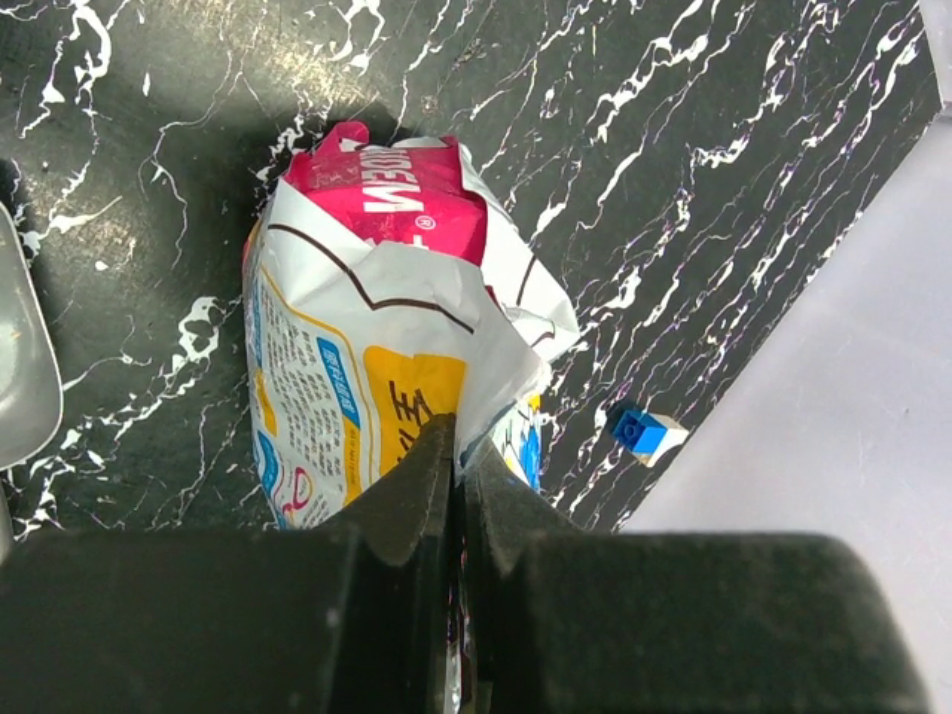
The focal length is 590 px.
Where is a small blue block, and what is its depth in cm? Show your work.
Location: (643, 432)
Opposite edges: (620, 420), (657, 445)
Size in the image = √((657 - 620)² + (445 - 420)²) = 45 px
Actual size ≈ 4.5 cm
Depth = focal length × actual size / size in the image = 590 × 4.5 / 45 = 59.0 cm
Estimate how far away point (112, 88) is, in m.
0.270
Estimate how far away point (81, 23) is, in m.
0.254
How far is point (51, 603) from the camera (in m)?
0.031
